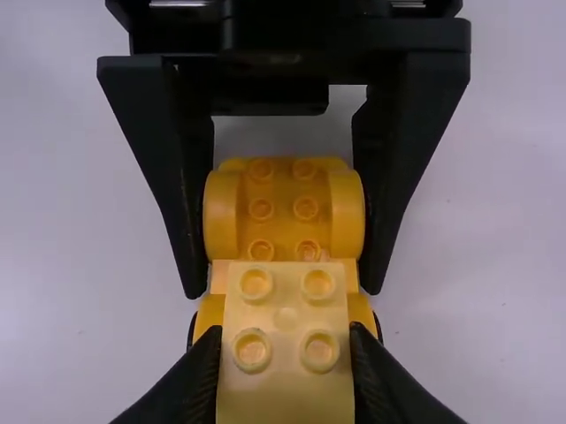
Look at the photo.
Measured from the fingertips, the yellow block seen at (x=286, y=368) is 1.2 centimeters away.
